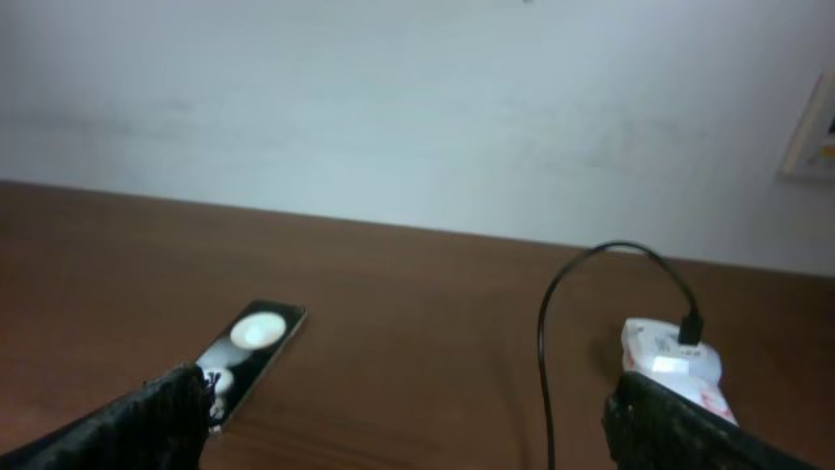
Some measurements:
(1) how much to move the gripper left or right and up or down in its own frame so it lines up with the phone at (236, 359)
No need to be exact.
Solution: 17cm to the left; 21cm down
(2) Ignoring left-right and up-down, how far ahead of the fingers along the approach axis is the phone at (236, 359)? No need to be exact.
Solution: approx. 25cm
